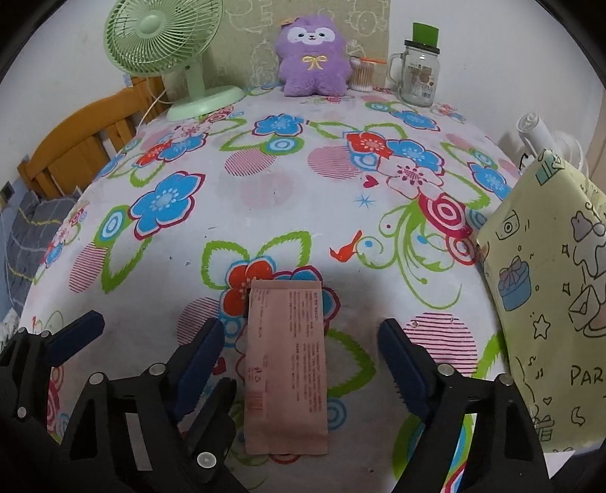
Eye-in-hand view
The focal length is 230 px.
Pixel (245, 200) appears at a camera distance of 18 centimeters.
From the camera's viewpoint, the farther of pixel (450, 245) and pixel (242, 359) is pixel (450, 245).
The picture puts pixel (303, 285) at a depth of 13 centimeters.
The camera is separated from pixel (386, 244) by 15 centimeters.
The range from the camera to pixel (398, 211) is 17 centimeters.
From the viewpoint of this photo, pixel (239, 277) is 14 centimeters away.
From pixel (242, 359) to pixel (245, 200) it is 12 centimeters.
